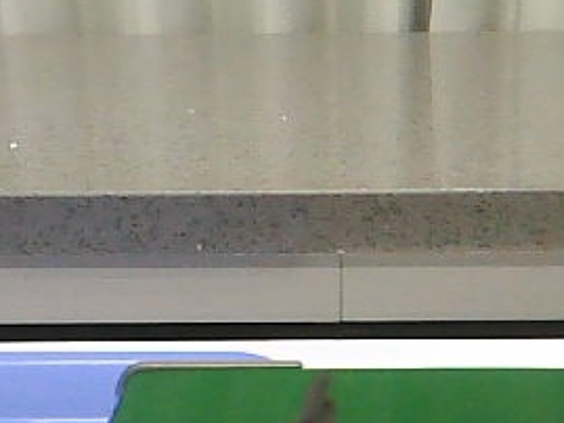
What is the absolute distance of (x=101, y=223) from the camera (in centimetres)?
61.1

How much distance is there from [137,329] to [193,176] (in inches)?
4.05

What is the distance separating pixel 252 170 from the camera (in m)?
0.65

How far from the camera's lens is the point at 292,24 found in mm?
1201

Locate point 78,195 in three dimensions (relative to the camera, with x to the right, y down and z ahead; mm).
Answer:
(-119, -9, 605)

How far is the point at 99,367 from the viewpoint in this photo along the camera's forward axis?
533 millimetres

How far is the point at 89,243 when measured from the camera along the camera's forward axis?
61.6 centimetres

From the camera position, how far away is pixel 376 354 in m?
0.61

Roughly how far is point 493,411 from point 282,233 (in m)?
0.23

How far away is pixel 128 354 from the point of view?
541mm

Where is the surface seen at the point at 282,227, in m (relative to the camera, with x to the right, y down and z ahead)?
(0.000, 0.009, 0.608)

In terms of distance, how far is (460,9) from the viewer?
1.20 metres

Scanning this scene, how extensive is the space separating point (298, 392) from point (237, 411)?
1.11 inches

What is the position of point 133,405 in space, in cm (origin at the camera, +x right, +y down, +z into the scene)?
(-6.0, 7.8, 41.2)

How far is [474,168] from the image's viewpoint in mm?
640
